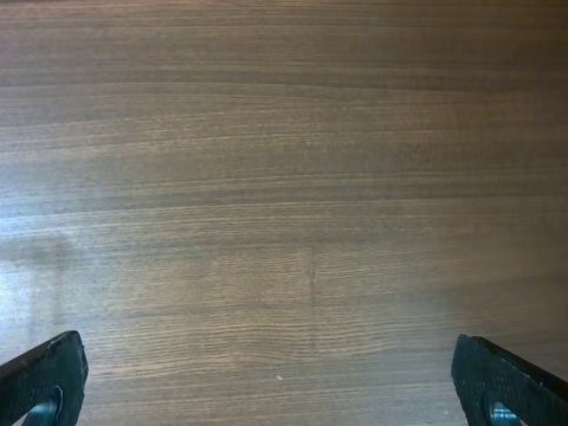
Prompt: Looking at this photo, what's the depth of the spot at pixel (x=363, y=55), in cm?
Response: Approximately 41.5 cm.

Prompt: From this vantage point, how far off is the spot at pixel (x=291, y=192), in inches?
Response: Estimated at 14.9 in.

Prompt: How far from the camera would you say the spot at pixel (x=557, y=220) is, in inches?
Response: The depth is 15.5 in.

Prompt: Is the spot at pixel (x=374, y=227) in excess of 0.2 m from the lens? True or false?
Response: true

